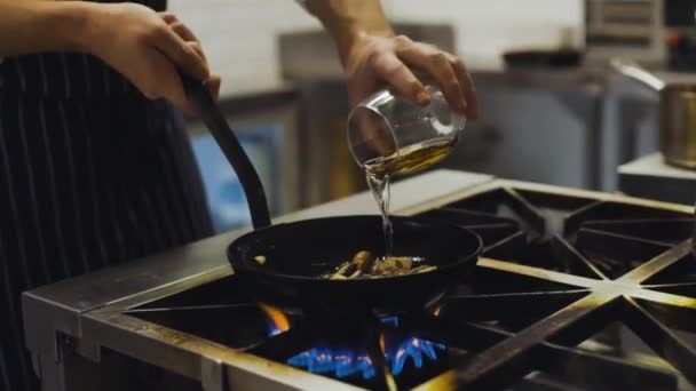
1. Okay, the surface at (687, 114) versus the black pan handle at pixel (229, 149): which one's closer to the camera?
the black pan handle at pixel (229, 149)
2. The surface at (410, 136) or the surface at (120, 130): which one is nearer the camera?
the surface at (410, 136)
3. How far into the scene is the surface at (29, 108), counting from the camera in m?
about 1.97 meters
